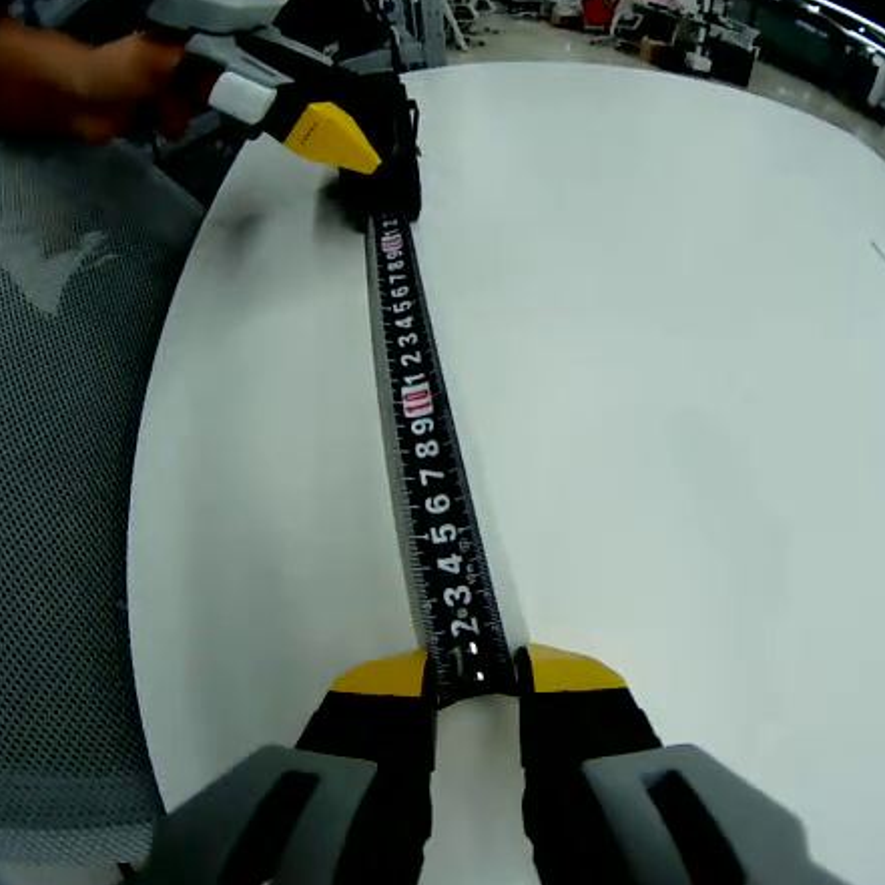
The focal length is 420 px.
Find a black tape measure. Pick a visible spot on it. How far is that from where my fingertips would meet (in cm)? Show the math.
Where the fingertips would meet: pixel (492, 644), depth: about 12.5 cm
Black tape measure: pixel (448, 580), depth: about 12.1 cm
Forward = object depth - fingertip depth = 12.1 - 12.5 = -0.4 cm
Right of the fingertips: about -1.3 cm
Down from the fingertips: about -2.3 cm
Distance = sqrt(forward^2 + right^2 + down^2) = sqrt((-0.4)^2 + (-1.3)^2 + (-2.3)^2) = 2.7 cm
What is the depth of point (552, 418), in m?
0.163
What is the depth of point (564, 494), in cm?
15.0
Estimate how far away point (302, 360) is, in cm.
18.1
